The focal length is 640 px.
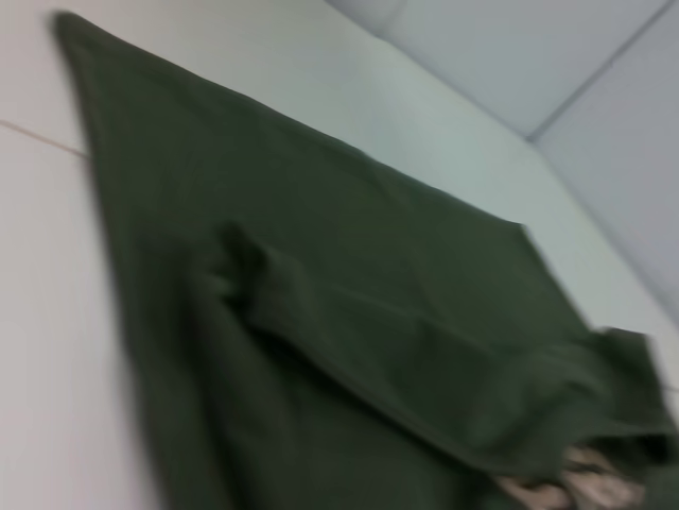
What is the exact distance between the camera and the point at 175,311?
0.919 ft

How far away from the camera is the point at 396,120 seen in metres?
0.716

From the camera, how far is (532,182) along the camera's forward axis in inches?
37.85

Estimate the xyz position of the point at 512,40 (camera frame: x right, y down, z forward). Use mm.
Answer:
(286, -345, 1030)

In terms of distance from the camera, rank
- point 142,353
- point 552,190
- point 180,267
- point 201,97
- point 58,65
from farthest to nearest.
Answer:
point 552,190 → point 201,97 → point 58,65 → point 180,267 → point 142,353

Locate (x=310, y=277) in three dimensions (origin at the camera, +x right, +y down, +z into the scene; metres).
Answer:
(-0.012, 0.011, 0.371)

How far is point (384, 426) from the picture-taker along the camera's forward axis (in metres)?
0.320

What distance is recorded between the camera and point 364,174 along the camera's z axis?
530 mm

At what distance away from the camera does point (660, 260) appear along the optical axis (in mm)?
973

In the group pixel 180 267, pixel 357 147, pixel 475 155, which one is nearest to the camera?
pixel 180 267

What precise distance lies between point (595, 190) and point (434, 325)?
2.512 feet

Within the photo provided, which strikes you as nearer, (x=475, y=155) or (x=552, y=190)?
(x=475, y=155)

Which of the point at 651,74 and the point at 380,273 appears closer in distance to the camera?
the point at 380,273

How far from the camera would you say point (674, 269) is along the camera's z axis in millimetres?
954

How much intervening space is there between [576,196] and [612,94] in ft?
0.588

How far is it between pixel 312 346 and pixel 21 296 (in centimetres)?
13.9

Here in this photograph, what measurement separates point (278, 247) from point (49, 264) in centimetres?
14.0

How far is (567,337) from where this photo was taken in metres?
0.576

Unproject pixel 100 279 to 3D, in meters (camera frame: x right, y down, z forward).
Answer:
(-0.096, 0.008, 0.269)

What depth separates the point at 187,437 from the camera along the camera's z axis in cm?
23.7

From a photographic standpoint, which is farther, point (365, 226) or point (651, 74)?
point (651, 74)

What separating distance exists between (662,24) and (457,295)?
82.2 centimetres

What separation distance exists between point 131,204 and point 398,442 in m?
0.174
